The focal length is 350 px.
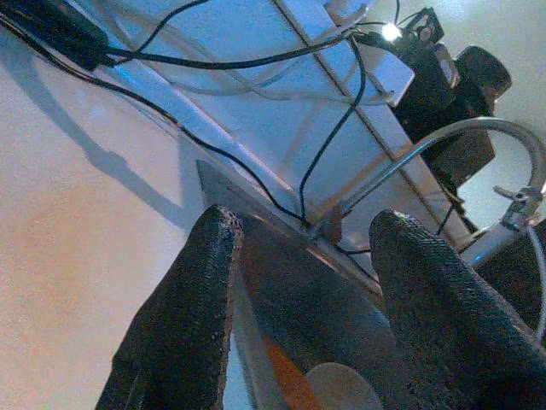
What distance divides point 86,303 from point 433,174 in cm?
60.6

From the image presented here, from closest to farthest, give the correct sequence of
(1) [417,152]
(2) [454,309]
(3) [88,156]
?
(2) [454,309]
(3) [88,156]
(1) [417,152]

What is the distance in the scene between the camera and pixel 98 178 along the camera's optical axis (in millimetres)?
229

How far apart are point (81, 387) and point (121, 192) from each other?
0.138 metres

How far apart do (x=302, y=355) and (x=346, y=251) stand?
20.5 centimetres

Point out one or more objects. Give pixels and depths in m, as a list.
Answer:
- curved metal tap (464, 126): 0.493 m

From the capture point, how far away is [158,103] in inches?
15.99

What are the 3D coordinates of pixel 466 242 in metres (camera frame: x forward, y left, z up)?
(0.733, -0.408, -0.077)

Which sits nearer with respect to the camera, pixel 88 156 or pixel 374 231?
pixel 374 231

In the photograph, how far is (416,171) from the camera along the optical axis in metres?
0.595

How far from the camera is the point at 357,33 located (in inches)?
17.90

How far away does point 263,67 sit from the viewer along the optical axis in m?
0.427

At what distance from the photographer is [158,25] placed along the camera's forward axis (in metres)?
0.369

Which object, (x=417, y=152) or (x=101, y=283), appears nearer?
(x=101, y=283)

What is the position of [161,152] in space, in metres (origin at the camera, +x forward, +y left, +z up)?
(0.335, 0.111, 0.053)

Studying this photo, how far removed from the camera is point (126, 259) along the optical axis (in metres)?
0.197

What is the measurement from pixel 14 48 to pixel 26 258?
0.191 meters

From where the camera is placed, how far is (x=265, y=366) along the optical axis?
0.223 m
